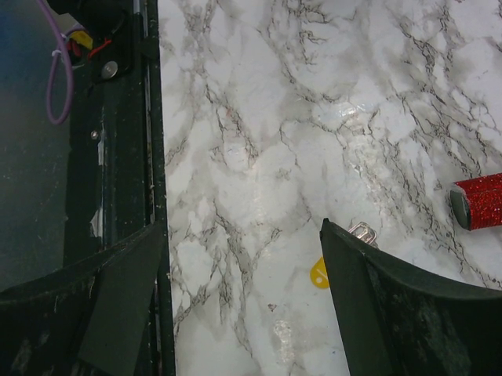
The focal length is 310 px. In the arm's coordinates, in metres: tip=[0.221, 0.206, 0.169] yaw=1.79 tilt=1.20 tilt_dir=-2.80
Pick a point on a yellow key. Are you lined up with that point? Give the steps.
Yellow key: at (361, 230)
Where the gripper would land if lowered straight down: (298, 258)
Error right in the picture ≈ 0.060 m
Error up in the picture ≈ 0.021 m
Picture right, in the arm's axes = (cos(yaw), sin(yaw)) = (cos(1.79), sin(1.79)) = (-0.217, 0.976)
Picture up, in the arm's axes = (-sin(yaw), cos(yaw)) = (-0.976, -0.217)
Move = error right × picture right + error up × picture up = 0.060 × (-0.217, 0.976) + 0.021 × (-0.976, -0.217) = (-0.034, 0.054) m
Target = tip + move = (0.221, 0.206) + (-0.034, 0.054) = (0.187, 0.260) m
Distance to move = √((-0.034)² + 0.054²) = 0.064 m
Lined up (within 0.02 m)? 0.064 ≥ 0.02, so no
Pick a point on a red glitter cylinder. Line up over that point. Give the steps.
Red glitter cylinder: at (476, 197)
Where the gripper would land if lowered straight down: (298, 258)
Error right in the picture ≈ 0.142 m
Error up in the picture ≈ 0.033 m
Picture right, in the arm's axes = (cos(yaw), sin(yaw)) = (cos(1.79), sin(1.79)) = (-0.217, 0.976)
Picture up, in the arm's axes = (-sin(yaw), cos(yaw)) = (-0.976, -0.217)
Move = error right × picture right + error up × picture up = 0.142 × (-0.217, 0.976) + 0.033 × (-0.976, -0.217) = (-0.063, 0.131) m
Target = tip + move = (0.221, 0.206) + (-0.063, 0.131) = (0.158, 0.337) m
Distance to move = √((-0.063)² + 0.131²) = 0.145 m
Lined up already (within 0.02 m)? 0.145 ≥ 0.02, so no
